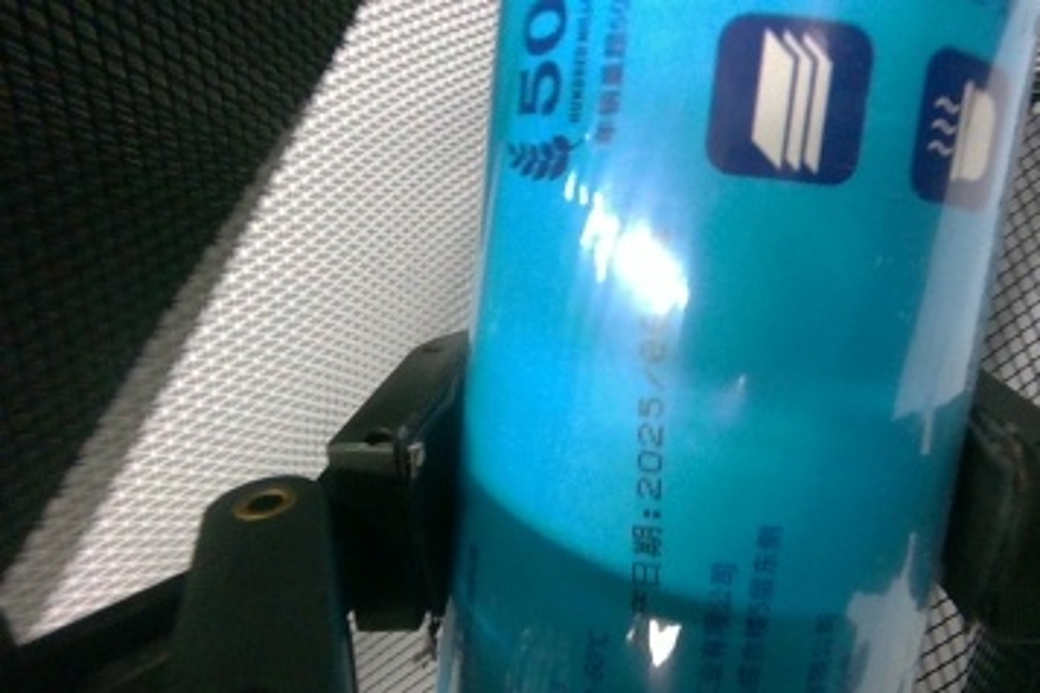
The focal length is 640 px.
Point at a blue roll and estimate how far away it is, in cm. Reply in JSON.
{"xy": [729, 362], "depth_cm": 6.1}
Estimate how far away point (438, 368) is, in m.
0.087
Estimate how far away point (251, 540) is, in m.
0.062
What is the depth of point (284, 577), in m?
0.057
